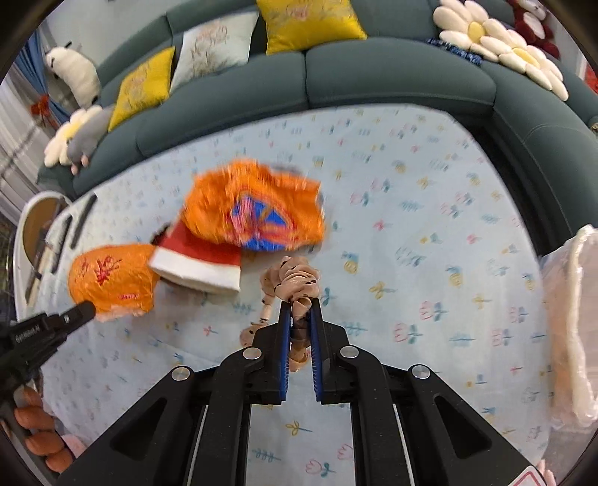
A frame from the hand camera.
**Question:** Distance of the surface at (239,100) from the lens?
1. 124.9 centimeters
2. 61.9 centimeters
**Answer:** 2

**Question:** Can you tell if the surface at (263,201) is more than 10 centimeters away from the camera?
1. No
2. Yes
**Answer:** 2

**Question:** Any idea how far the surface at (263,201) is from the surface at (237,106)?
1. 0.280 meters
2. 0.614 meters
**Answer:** 2

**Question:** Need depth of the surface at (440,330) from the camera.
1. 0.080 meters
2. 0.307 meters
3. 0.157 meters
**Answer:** 3

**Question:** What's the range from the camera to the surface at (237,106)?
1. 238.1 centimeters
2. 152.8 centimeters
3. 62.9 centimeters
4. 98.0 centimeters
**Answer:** 3

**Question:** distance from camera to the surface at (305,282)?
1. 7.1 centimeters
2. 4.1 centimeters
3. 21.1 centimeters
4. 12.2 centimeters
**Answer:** 4

